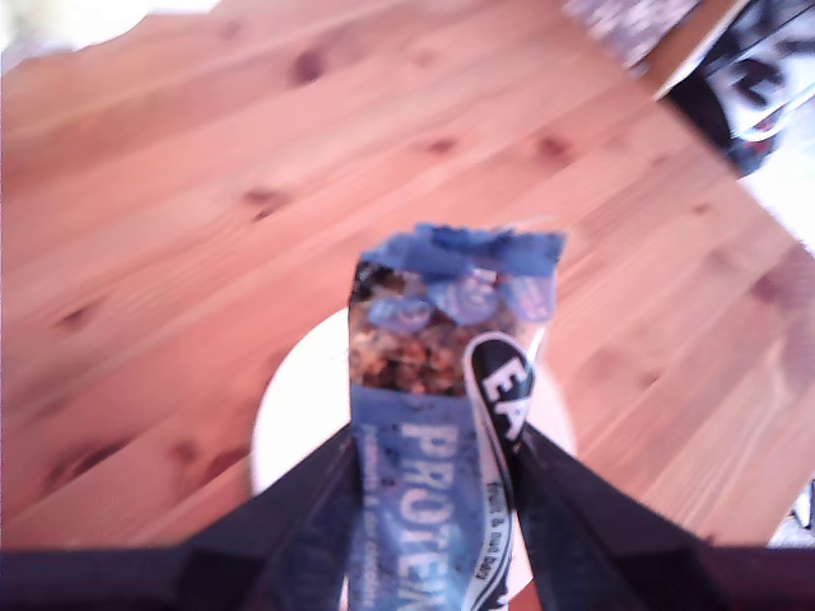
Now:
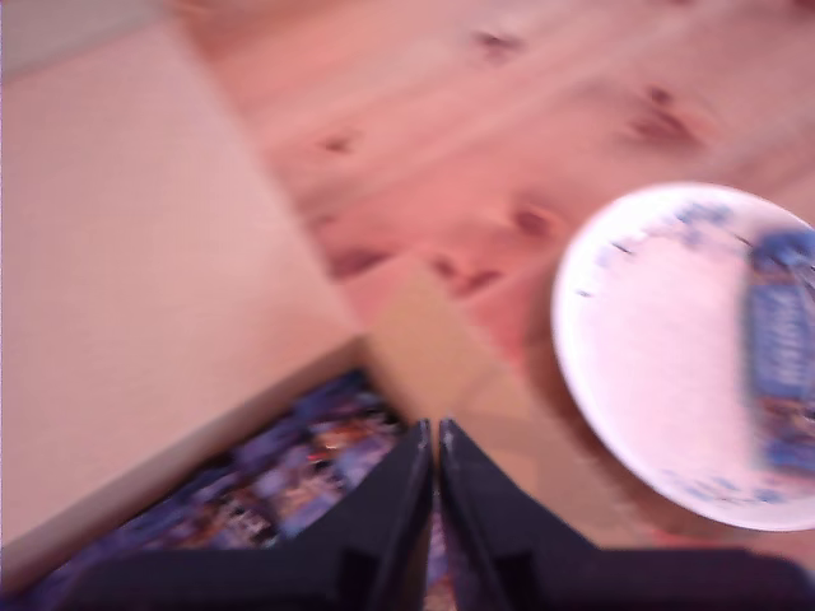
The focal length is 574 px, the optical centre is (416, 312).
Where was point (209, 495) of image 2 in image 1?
out of view
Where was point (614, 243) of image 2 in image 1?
hidden
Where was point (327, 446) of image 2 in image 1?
out of view
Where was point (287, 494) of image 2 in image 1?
out of view
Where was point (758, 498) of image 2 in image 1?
out of view
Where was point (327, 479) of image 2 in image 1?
out of view
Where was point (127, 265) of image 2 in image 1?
out of view
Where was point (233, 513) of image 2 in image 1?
out of view
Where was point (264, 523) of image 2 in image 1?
out of view
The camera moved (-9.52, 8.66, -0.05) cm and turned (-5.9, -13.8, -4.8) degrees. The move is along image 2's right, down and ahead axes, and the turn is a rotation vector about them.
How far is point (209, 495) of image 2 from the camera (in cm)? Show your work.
Match in image 1: out of view, so can't triangulate
Estimated depth: about 27.8 cm
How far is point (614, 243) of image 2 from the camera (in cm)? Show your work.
Match in image 1: hidden, so can't triangulate
Estimated depth: about 36.0 cm
